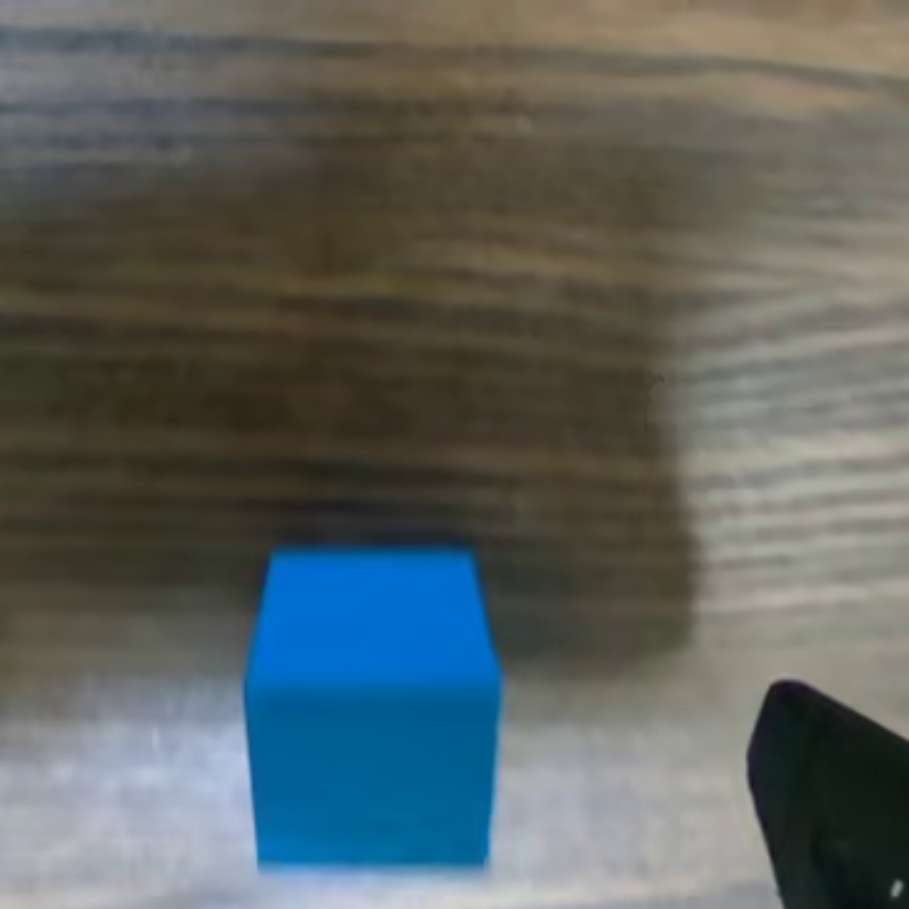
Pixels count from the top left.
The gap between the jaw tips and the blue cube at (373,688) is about 2.0 cm.
